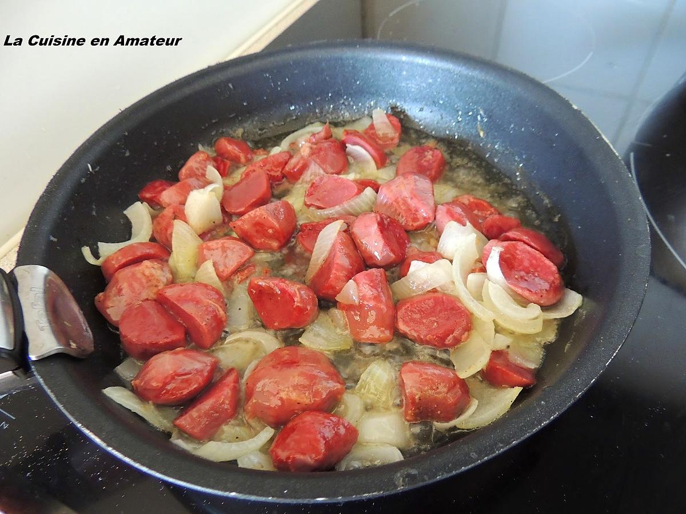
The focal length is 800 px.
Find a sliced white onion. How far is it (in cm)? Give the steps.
Position in the image: (227, 448)
Edges: (174, 443), (271, 437)
Apparent size = sqrt((271 - 174)**2 + (443 - 437)**2) = 97 px
Physical size ~ 3.7 cm
Depth = focal length * physical size / apparent size = 800 * 3.7 / 97 = 30.5 cm
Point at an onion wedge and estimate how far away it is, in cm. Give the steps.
Position in the image: (136, 233)
Edges: (88, 262), (150, 213)
Apparent size = sqrt((150 - 88)**2 + (262 - 213)**2) = 79 px
Physical size ~ 3.7 cm
Depth = focal length * physical size / apparent size = 800 * 3.7 / 79 = 37.5 cm
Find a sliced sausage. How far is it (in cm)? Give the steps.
Position in the image: (291, 385)
Edges: (246, 397), (337, 372)
Apparent size = sqrt((337 - 246)**2 + (397 - 372)**2) = 94 px
Physical size ~ 3.7 cm
Depth = focal length * physical size / apparent size = 800 * 3.7 / 94 = 31.5 cm
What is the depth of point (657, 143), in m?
0.423
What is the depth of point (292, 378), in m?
0.311
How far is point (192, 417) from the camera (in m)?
0.311
